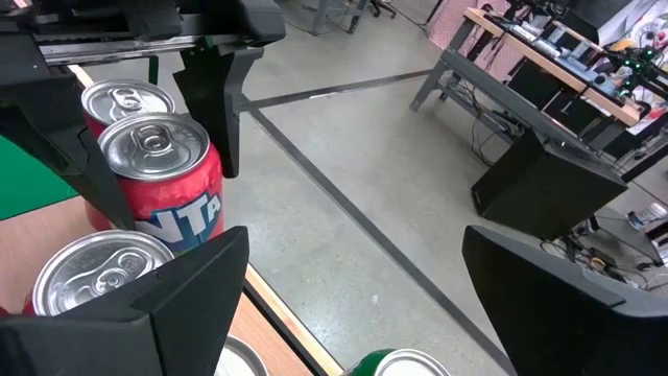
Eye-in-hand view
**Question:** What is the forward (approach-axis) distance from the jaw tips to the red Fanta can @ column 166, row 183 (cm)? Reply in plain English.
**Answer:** Along the gripper's pointing direction, the red Fanta can @ column 166, row 183 lies ahead of the fingertips by 5.8 cm.

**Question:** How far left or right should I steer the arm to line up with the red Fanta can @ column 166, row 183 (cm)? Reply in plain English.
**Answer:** The off-center distance of the red Fanta can @ column 166, row 183 from the gripper centerline is 9.1 cm left.

